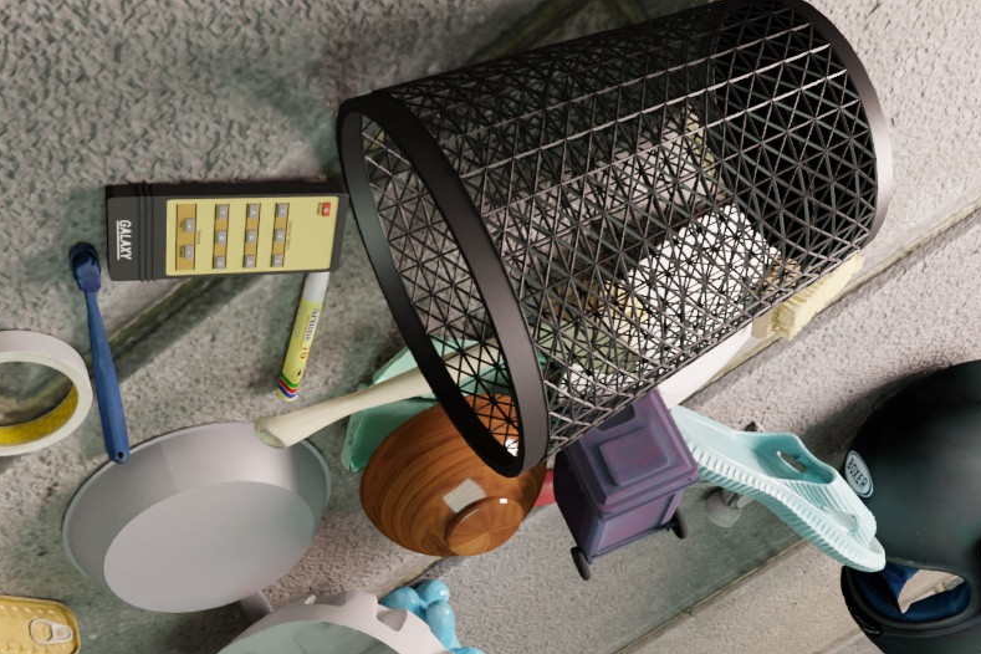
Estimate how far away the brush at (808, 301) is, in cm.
87.8
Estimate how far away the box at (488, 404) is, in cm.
85.9
